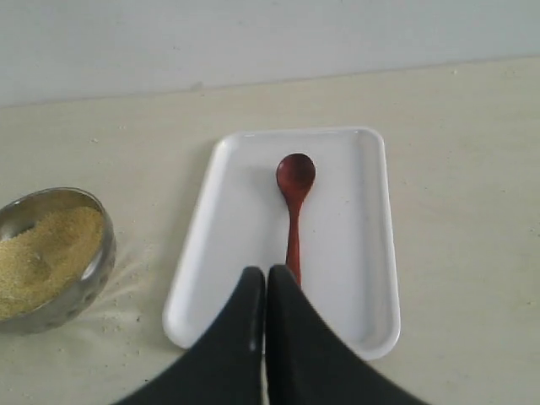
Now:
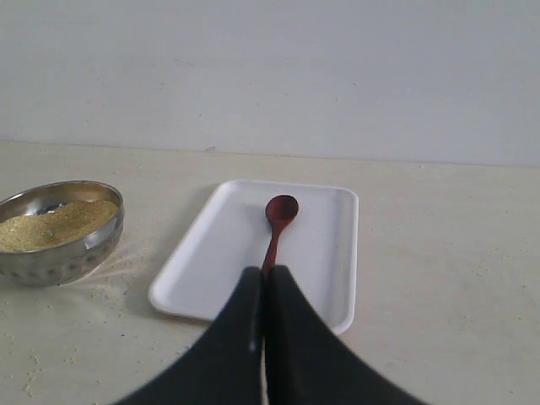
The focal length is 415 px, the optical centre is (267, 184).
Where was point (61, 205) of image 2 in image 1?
[39, 221]
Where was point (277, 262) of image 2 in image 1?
[301, 250]
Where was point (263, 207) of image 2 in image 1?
[273, 173]
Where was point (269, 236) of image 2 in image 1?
[287, 214]
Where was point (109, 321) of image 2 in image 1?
[128, 363]
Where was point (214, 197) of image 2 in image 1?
[214, 165]
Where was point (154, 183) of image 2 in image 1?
[142, 150]
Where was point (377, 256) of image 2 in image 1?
[416, 225]
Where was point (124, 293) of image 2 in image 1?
[137, 319]
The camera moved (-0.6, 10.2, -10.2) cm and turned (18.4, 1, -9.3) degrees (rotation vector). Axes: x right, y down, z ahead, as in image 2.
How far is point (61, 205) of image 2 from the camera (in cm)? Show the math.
Same point in image 1: (39, 221)
Lens distortion: small
Corrected for the turn = (39, 221) rotated by (-18.4, -1, 9.3) degrees = (-2, 322)
Shift in y = 322 - 205 = 117 px
Pixels from centre = 322 - 184 = 138 px
Depth = (focal length * move down - pixels from centre * move ahead) / shift = (415 * 10.2 - 138 * (-10.2)) / 117 = (4233 - (-1407.6)) / 117 = 5640.6 / 117 = 48.2 cm
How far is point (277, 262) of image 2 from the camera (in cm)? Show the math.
Same point in image 1: (301, 250)
Lens distortion: small
Corrected for the turn = (301, 250) rotated by (-18.4, -1, 9.3) degrees = (273, 404)
Shift in y = 404 - 262 = 142 px
Pixels from centre = 404 - 184 = 220 px
Depth = (focal length * move down - pixels from centre * move ahead) / shift = (415 * 10.2 - 220 * (-10.2)) / 142 = (4233 - (-2244)) / 142 = 6477 / 142 = 45.6 cm
